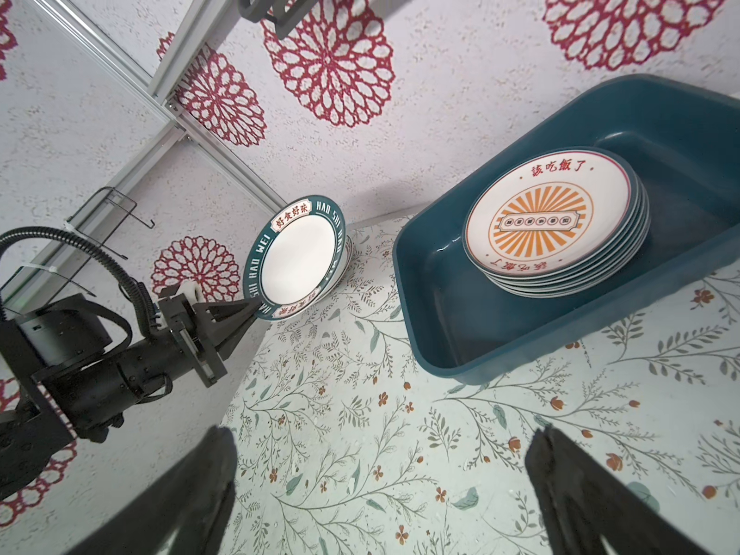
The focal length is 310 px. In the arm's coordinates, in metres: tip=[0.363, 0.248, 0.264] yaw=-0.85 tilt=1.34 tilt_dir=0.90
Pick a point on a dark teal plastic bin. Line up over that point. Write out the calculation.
Dark teal plastic bin: at (428, 313)
Spot straight below the gripper: (588, 547)
Offset right in the image ≈ -0.088 m
Offset up in the image ≈ 0.226 m
Image right, in the arm's axes = (cos(yaw), sin(yaw)) = (cos(-0.85), sin(-0.85)) = (0.660, -0.751)
Image up, in the arm's axes = (-sin(yaw), cos(yaw)) = (0.751, 0.660)
Move = offset right × image right + offset up × image up = -0.088 × (0.660, -0.751) + 0.226 × (0.751, 0.660) = (0.112, 0.215) m
New position = tip + move = (0.363, 0.248) + (0.112, 0.215) = (0.475, 0.463) m
Distance to move = √(0.112² + 0.215²) = 0.242 m
Lined up before the move (within 0.02 m)? 0.242 ≥ 0.02, so no
